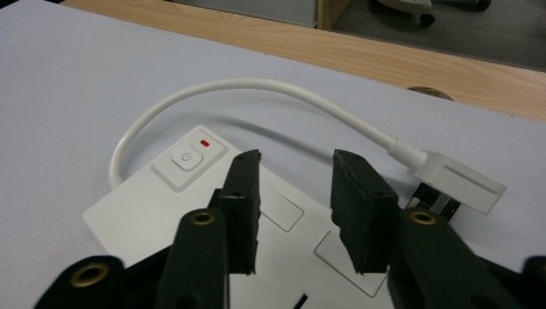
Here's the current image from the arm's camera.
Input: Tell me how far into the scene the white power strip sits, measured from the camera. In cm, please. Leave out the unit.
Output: 12.0
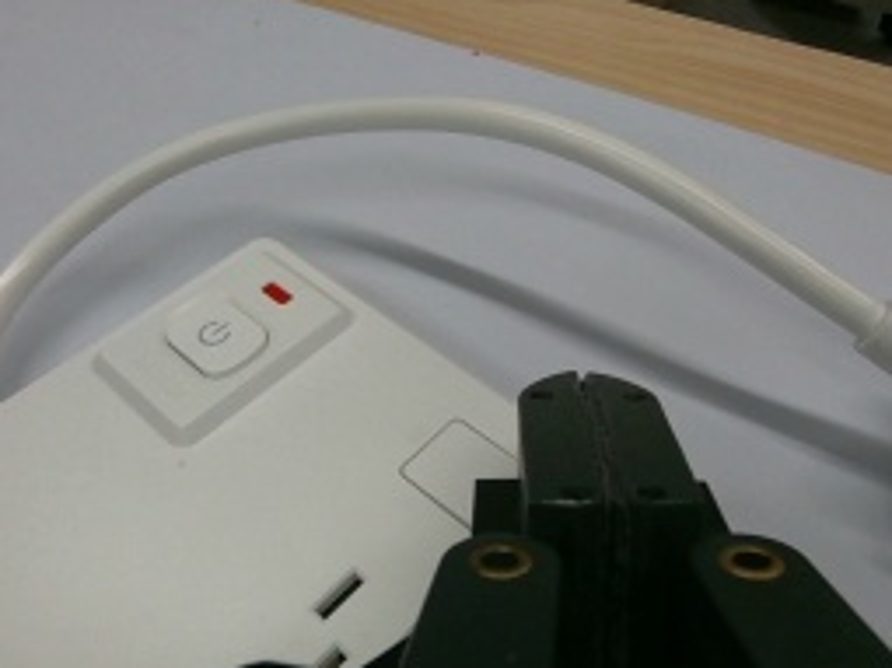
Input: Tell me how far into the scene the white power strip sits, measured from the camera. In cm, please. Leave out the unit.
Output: 11.1
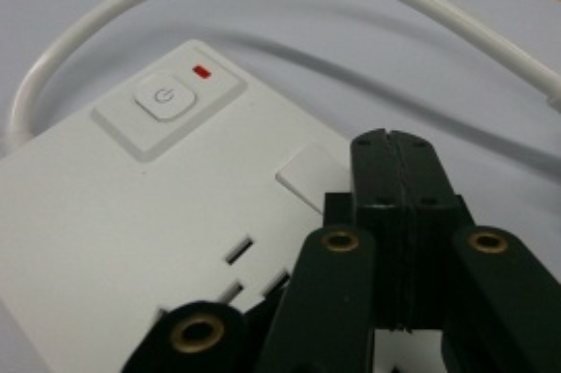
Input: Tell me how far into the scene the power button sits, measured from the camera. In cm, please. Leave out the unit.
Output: 13.1
